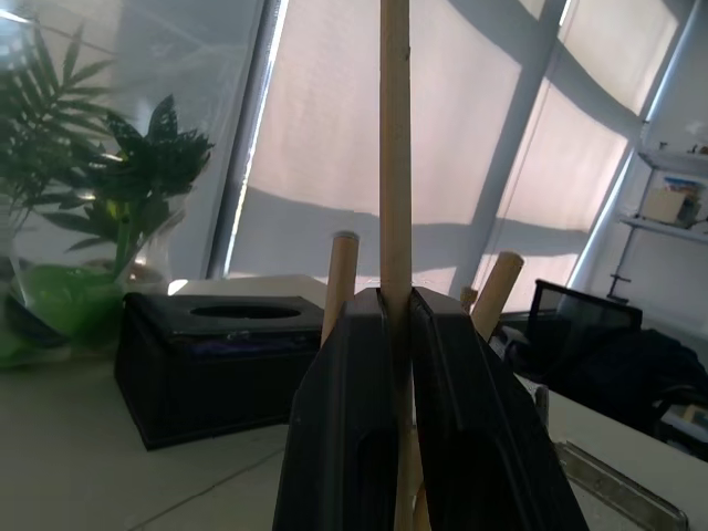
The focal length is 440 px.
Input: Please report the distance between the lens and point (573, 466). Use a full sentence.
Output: The camera sees point (573, 466) at a depth of 0.476 meters.
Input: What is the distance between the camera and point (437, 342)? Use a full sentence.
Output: The distance between the lens and point (437, 342) is 0.071 meters.
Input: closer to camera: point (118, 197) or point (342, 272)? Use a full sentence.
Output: Between point (118, 197) and point (342, 272), the one closer to the camera is point (342, 272).
